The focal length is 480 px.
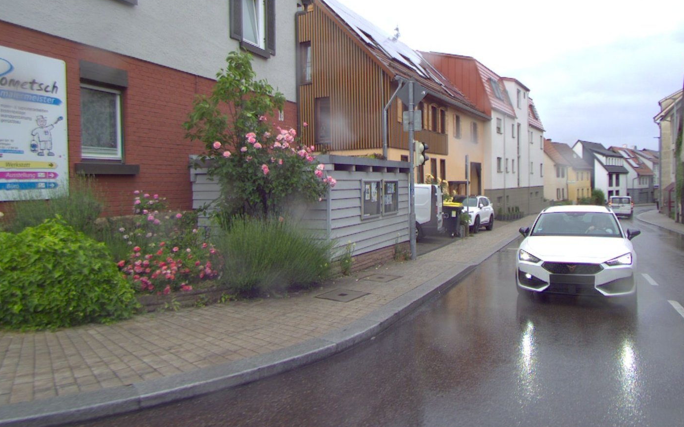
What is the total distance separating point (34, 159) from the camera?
7018 millimetres

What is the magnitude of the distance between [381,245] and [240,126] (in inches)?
169

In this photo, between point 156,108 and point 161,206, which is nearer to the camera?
point 161,206

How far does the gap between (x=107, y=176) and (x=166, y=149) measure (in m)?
1.40

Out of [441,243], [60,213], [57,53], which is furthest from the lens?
[441,243]

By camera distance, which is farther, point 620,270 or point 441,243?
point 441,243

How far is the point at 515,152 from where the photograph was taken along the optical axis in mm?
42684

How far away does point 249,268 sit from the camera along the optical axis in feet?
22.5

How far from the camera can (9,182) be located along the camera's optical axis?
6.71 meters

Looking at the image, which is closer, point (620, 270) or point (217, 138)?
point (620, 270)

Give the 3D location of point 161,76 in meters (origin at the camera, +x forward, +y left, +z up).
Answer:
(9.10, 3.39, 2.48)

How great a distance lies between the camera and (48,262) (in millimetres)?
5252

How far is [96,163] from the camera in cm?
784

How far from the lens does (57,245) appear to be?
17.4ft

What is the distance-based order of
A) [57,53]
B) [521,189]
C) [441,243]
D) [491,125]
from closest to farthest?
[57,53]
[441,243]
[491,125]
[521,189]

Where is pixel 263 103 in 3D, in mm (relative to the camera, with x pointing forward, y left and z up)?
(8653, 1402, 1901)

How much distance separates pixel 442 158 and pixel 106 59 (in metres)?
21.7

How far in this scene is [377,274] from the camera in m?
11.0

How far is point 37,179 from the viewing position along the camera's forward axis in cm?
704

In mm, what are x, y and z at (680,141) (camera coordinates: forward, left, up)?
(30366, -21654, 4419)

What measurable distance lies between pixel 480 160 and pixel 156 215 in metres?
30.2

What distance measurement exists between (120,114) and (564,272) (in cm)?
773

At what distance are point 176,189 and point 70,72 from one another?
9.24 ft
